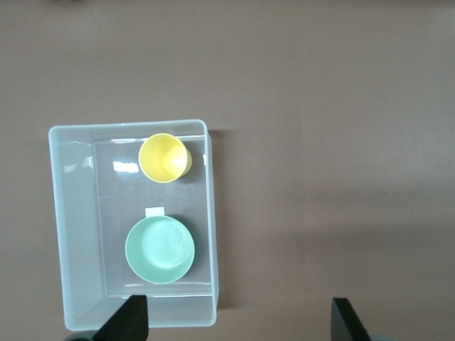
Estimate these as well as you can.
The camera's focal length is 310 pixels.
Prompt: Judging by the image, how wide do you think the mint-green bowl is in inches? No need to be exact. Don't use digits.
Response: five inches

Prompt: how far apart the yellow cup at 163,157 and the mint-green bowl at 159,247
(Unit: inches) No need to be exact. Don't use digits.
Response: seven inches

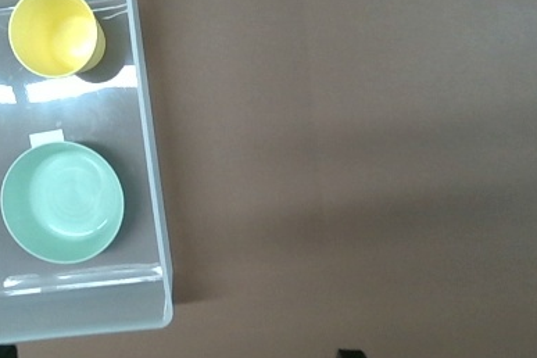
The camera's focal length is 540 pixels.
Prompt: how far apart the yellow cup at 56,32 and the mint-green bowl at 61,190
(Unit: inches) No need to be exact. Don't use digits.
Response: six inches

